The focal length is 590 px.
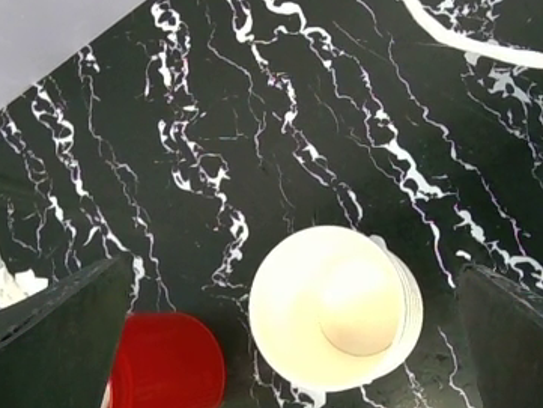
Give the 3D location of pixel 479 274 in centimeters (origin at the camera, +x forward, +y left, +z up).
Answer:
(13.4, -4.8, -1.6)

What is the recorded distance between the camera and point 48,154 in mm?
612

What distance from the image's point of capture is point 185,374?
44.2 cm

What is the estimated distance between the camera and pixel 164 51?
57.9 cm

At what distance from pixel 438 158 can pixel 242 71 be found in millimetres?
198

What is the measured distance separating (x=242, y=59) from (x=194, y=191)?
13.0cm

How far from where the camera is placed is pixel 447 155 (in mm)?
458

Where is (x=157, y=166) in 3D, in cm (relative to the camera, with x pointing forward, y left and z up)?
(55.9, 10.7, 3.5)

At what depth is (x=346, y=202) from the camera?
1.585 ft

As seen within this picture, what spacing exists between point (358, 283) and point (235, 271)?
0.494 ft

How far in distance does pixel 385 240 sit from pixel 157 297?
21.3cm

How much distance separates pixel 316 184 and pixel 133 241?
18.5 cm

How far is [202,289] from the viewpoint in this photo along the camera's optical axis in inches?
20.46

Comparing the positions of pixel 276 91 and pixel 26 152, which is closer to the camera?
pixel 276 91

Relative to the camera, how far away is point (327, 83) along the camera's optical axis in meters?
0.508

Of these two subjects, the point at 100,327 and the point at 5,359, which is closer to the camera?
the point at 5,359

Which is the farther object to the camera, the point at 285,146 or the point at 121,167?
the point at 121,167

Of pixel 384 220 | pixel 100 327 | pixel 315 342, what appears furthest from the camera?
pixel 384 220

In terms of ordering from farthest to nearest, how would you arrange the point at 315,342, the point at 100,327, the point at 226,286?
the point at 226,286
the point at 315,342
the point at 100,327

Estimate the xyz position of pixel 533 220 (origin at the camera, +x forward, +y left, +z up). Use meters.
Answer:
(0.426, -0.195, -0.012)

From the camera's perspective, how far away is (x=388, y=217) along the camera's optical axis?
0.468m

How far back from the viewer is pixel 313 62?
0.517 meters

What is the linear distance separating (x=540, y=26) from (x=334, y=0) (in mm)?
175
